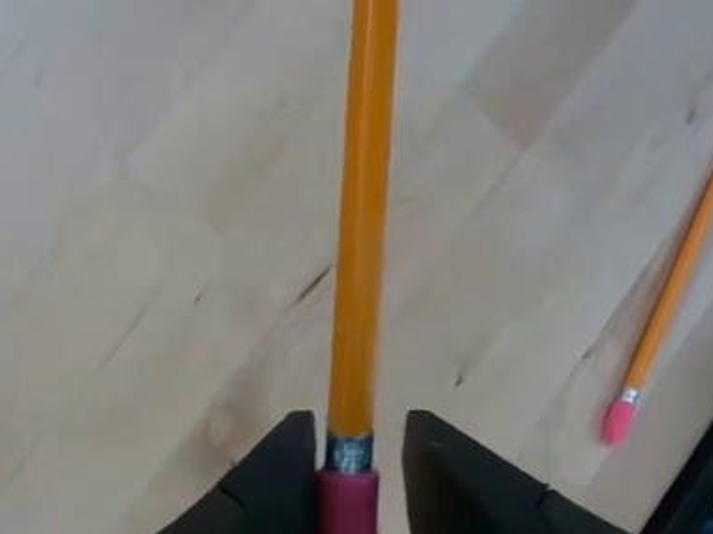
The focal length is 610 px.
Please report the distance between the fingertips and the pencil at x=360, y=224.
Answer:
4.2cm
